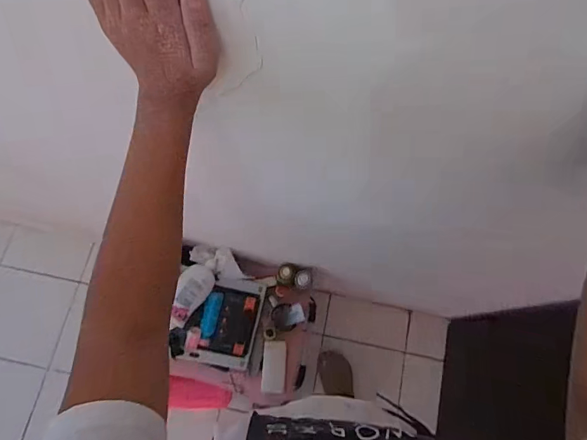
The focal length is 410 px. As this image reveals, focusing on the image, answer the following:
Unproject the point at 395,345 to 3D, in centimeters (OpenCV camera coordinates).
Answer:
(38.8, 48.0, 156.8)

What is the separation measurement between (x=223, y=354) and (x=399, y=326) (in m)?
0.718

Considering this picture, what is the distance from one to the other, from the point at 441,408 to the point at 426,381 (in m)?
0.103

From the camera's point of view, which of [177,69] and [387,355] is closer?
[177,69]

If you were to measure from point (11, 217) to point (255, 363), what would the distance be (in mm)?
1038

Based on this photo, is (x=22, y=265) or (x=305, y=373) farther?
(x=22, y=265)

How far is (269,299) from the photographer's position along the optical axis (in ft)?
4.076

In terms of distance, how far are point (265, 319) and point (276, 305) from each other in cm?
5.2

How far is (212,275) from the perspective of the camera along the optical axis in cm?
117.1

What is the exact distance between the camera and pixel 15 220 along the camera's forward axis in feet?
5.035

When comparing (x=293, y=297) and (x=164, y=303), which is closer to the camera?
(x=164, y=303)

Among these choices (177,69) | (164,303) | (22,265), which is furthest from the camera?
(22,265)

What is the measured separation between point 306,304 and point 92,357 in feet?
3.873

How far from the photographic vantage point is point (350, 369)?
5.008 ft

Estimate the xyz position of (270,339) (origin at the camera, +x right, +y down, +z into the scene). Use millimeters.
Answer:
(-68, 362, 1246)

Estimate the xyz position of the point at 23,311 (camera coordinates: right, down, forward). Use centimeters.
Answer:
(-113.9, 38.7, 173.7)

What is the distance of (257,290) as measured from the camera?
1.231 metres

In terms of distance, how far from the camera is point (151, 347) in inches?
14.22

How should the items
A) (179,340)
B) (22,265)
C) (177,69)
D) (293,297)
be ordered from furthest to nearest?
(22,265)
(293,297)
(179,340)
(177,69)

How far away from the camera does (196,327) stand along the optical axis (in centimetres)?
116.5

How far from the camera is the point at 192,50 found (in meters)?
0.325

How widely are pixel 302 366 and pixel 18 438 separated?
4.360 ft

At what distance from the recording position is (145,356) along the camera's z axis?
0.355 metres
